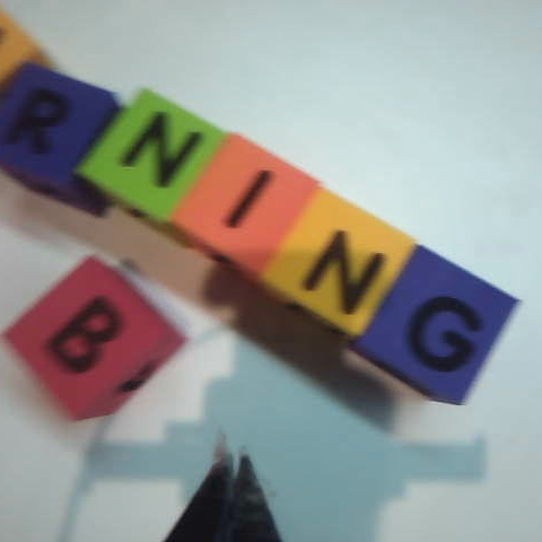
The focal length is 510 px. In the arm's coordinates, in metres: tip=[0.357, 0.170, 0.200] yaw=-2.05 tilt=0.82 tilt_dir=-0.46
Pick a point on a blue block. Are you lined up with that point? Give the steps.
Blue block: pixel (47, 119)
Going straight down, the gripper lands at: (272, 431)
Gap right in the picture ≈ -0.109 m
Gap up in the picture ≈ 0.142 m
Picture right, in the arm's axes = (cos(yaw), sin(yaw)) = (cos(-2.05), sin(-2.05)) = (-0.461, -0.887)
Picture up, in the arm's axes = (-sin(yaw), cos(yaw)) = (0.887, -0.461)
Move = gap right × picture right + gap up × picture up = -0.109 × (-0.461, -0.887) + 0.142 × (0.887, -0.461) = (0.176, 0.031) m
New position = tip + move = (0.357, 0.170) + (0.176, 0.031) = (0.533, 0.201) m
Distance to move = √(0.176² + 0.031²) = 0.179 m
Lined up (within 0.02 m)? 0.179 ≥ 0.02, so no
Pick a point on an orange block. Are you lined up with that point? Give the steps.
Orange block: pixel (248, 197)
Going straight down, the gripper lands at: (272, 431)
Gap right in the picture ≈ -0.011 m
Gap up in the picture ≈ 0.104 m
Picture right, in the arm's axes = (cos(yaw), sin(yaw)) = (cos(-2.05), sin(-2.05)) = (-0.461, -0.887)
Picture up, in the arm's axes = (-sin(yaw), cos(yaw)) = (0.887, -0.461)
Move = gap right × picture right + gap up × picture up = -0.011 × (-0.461, -0.887) + 0.104 × (0.887, -0.461) = (0.097, -0.038) m
New position = tip + move = (0.357, 0.170) + (0.097, -0.038) = (0.454, 0.132) m
Distance to move = √(0.097² + (-0.038)²) = 0.104 m
Lined up (within 0.02 m)? 0.104 ≥ 0.02, so no
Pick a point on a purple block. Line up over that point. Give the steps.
Purple block: pixel (431, 332)
Going straight down, the gripper lands at: (272, 431)
Gap right in the picture ≈ 0.068 m
Gap up in the picture ≈ 0.044 m
Picture right, in the arm's axes = (cos(yaw), sin(yaw)) = (cos(-2.05), sin(-2.05)) = (-0.461, -0.887)
Picture up, in the arm's axes = (-sin(yaw), cos(yaw)) = (0.887, -0.461)
Move = gap right × picture right + gap up × picture up = 0.068 × (-0.461, -0.887) + 0.044 × (0.887, -0.461) = (0.008, -0.081) m
New position = tip + move = (0.357, 0.170) + (0.008, -0.081) = (0.365, 0.089) m
Distance to move = √(0.008² + (-0.081)²) = 0.081 m
Lined up before the move (within 0.02 m)? 0.081 ≥ 0.02, so no
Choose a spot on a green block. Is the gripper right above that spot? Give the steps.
Green block: pixel (156, 147)
Going straight down, the gripper lands at: (272, 431)
Gap right in the picture ≈ -0.055 m
Gap up in the picture ≈ 0.128 m
Picture right, in the arm's axes = (cos(yaw), sin(yaw)) = (cos(-2.05), sin(-2.05)) = (-0.461, -0.887)
Picture up, in the arm's axes = (-sin(yaw), cos(yaw)) = (0.887, -0.461)
Move = gap right × picture right + gap up × picture up = -0.055 × (-0.461, -0.887) + 0.128 × (0.887, -0.461) = (0.139, -0.010) m
New position = tip + move = (0.357, 0.170) + (0.139, -0.010) = (0.496, 0.160) m
Distance to move = √(0.139² + (-0.010)²) = 0.139 m
Lined up (within 0.02 m)? 0.139 ≥ 0.02, so no
